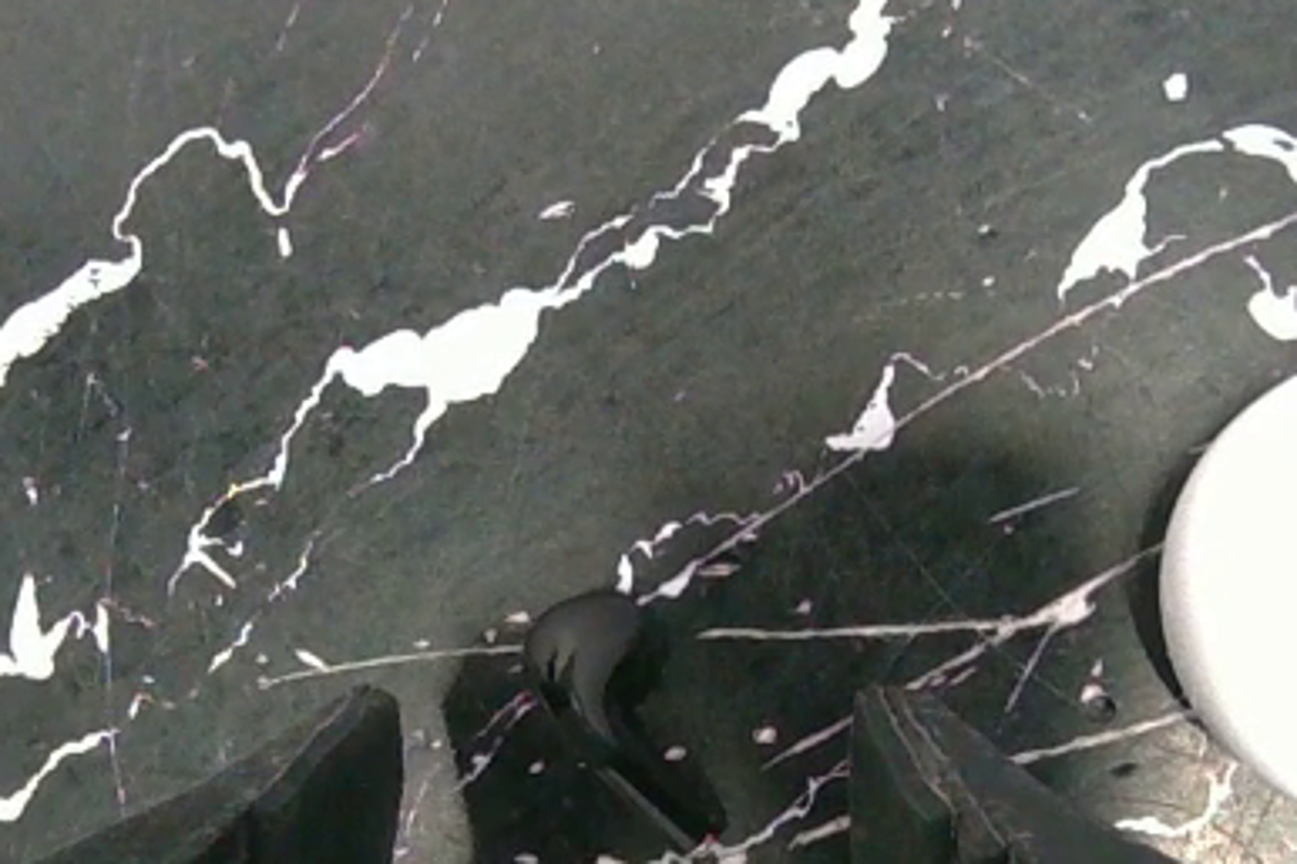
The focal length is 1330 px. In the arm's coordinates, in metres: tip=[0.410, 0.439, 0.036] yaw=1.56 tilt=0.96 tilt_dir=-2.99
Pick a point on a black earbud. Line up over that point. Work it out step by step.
Black earbud: at (593, 657)
Spot straight below the gripper: (646, 704)
Error right in the picture: about -0.006 m
Error up in the picture: about 0.006 m
Picture right, in the arm's axes = (cos(yaw), sin(yaw)) = (cos(1.56), sin(1.56)) = (0.011, 1.000)
Picture up, in the arm's axes = (-sin(yaw), cos(yaw)) = (-1.000, 0.011)
Move = error right * picture right + error up * picture up = -0.006 * (0.011, 1.000) + 0.006 * (-1.000, 0.011) = (-0.006, -0.006) m
Target = tip + move = (0.410, 0.439) + (-0.006, -0.006) = (0.404, 0.433) m
Distance to move = sqrt((-0.006)^2 + (-0.006)^2) = 0.008 m
Lined up before the move (within 0.02 m)? 0.008 < 0.02, so yes
